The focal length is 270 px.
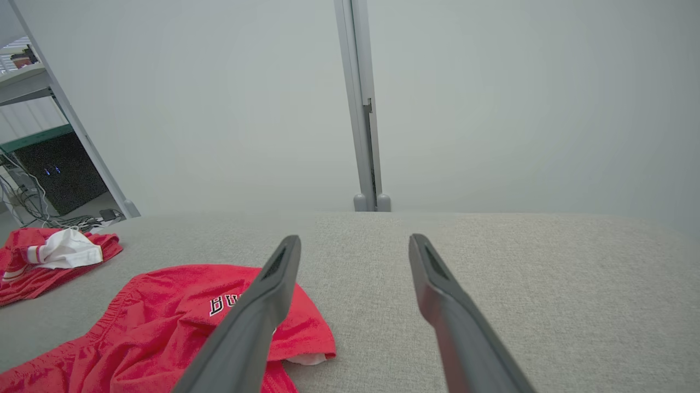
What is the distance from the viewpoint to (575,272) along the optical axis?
277 millimetres

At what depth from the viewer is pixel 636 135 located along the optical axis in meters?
0.557

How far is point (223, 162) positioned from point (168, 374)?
782mm

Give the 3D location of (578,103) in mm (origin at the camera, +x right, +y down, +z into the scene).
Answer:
(488, -247, 557)

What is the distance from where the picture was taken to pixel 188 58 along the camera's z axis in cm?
71.0

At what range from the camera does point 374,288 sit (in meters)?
0.294

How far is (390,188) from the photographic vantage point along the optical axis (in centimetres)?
76.8

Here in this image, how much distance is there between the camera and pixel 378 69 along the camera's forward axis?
0.619 metres

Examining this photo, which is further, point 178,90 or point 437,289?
point 178,90

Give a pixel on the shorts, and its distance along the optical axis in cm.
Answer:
(163, 322), 23.7 cm

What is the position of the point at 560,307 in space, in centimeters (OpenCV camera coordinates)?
(19.3, 8.2, 24.1)

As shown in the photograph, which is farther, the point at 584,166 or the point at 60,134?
the point at 60,134

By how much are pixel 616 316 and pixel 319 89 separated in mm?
685

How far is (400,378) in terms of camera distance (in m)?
0.209

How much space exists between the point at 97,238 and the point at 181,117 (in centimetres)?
50.7

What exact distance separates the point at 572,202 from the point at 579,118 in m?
0.209

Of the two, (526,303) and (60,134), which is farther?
(60,134)

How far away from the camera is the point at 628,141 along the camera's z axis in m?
0.567
